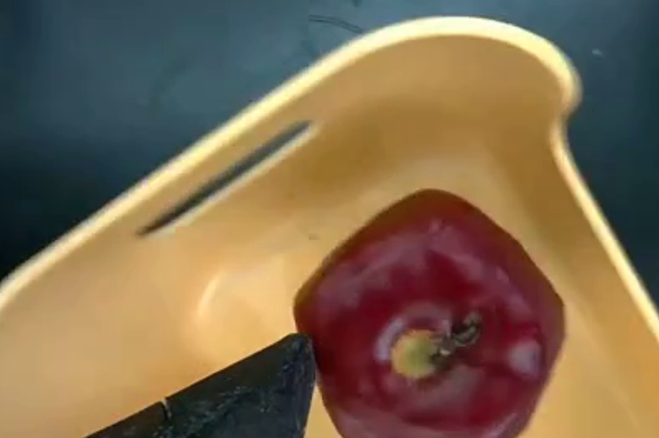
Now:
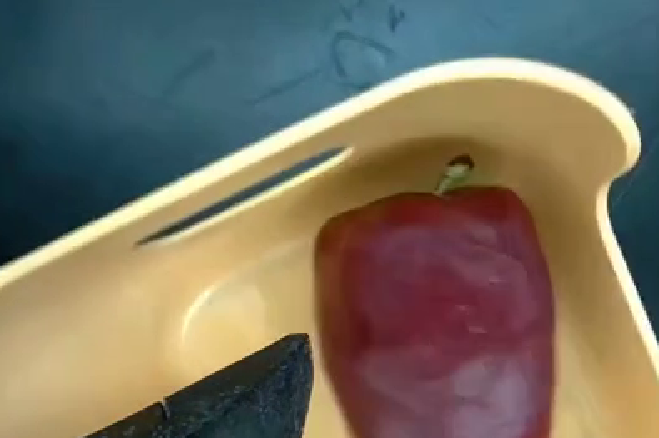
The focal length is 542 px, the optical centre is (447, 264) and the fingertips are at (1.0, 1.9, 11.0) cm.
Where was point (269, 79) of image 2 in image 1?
[248, 72]
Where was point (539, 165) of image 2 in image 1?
[495, 114]
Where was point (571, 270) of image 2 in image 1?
[545, 210]
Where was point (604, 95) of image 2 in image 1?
[533, 39]
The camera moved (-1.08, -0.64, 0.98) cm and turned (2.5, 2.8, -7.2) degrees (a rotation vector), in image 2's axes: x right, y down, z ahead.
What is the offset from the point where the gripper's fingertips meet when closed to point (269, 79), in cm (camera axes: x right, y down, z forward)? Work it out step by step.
Same point in image 1: (248, 72)
Lens distortion: small
Corrected for the turn = (248, 72) rotated by (-2.5, -2.8, 7.2) degrees = (245, 70)
Shift in x = 245 − 269 = -24 px
Pixels from centre = 245 − 447 = -202 px
Depth = (focal length × move right − pixels from centre × move ahead) / shift = (542 × (-1.08) − (-202) × 0.98) / (-24) = (-585.36 − (-197.96)) / (-24) = -387.4 / (-24) = 16.1 cm
Right of the camera = (x − centre x) × depth / focal length = (269 − 447) × 16.1 / 542 = -5.3 cm
Down from the camera = (y − centre y) × depth / focal length = (79 − 264) × 16.1 / 542 = -5.5 cm
From the fingertips = (right, down, depth) − fingertips = (-5.3, -5.5, 16.1) − (1.0, 1.9, 11.0) = (-6.3, -7.4, 5.1) cm
If I closed now, would that point be between the fingertips? no
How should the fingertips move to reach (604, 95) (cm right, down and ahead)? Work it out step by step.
Same point in image 1: (533, 39)
Lens distortion: small
Corrected for the turn = (533, 39) rotated by (-2.5, -2.8, 7.2) degrees = (530, 78)
Shift in x = 530 − 604 = -74 px
Pixels from centre = 530 − 447 = 83 px
Depth = (focal length × move right − pixels from centre × move ahead) / shift = (542 × (-1.08) − 83 × 0.98) / (-74) = (-585.36 − 81.34) / (-74) = -666.7 / (-74) = 9.0 cm
Right of the camera = (x − centre x) × depth / focal length = (604 − 447) × 9.0 / 542 = 2.6 cm
Down from the camera = (y − centre y) × depth / focal length = (95 − 264) × 9.0 / 542 = -2.8 cm
From the fingertips = (right, down, depth) − fingertips = (2.6, -2.8, 9.0) − (1.0, 1.9, 11.0) = (1.6, -4.7, -2.0) cm
If I closed now, would that point be between the fingertips? no
